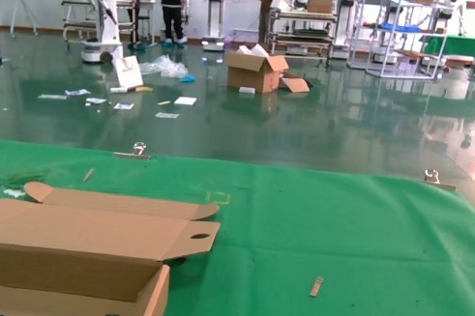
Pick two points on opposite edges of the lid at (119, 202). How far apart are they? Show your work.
Physical size ≈ 29.9 cm
Opposite edges: (26, 191), (213, 214)
Size in pixels = √((213 − 26)² + (214 − 191)²) = 188 px
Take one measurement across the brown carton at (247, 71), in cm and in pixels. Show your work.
Physical size ≈ 57.6 cm
Opposite edges: (228, 70), (279, 75)
Size in pixels = √((279 − 228)² + (75 − 70)²) = 51 px
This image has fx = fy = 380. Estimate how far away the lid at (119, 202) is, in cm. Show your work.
Distance from the camera = focal length × physical size ÷ size in pixels = 380 × 29.9 ÷ 188 = 60.4 cm
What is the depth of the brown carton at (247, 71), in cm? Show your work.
Distance from the camera = focal length × physical size ÷ size in pixels = 380 × 57.6 ÷ 51 = 429.2 cm
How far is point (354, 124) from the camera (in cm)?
344.5
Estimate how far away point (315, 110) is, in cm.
372.6
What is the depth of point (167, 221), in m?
0.539
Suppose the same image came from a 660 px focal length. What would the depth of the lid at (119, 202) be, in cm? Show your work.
Distance from the camera = focal length × physical size ÷ size in pixels = 660 × 29.9 ÷ 188 = 105.0 cm
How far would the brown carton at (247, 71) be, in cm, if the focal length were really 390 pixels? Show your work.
Distance from the camera = focal length × physical size ÷ size in pixels = 390 × 57.6 ÷ 51 = 440.5 cm
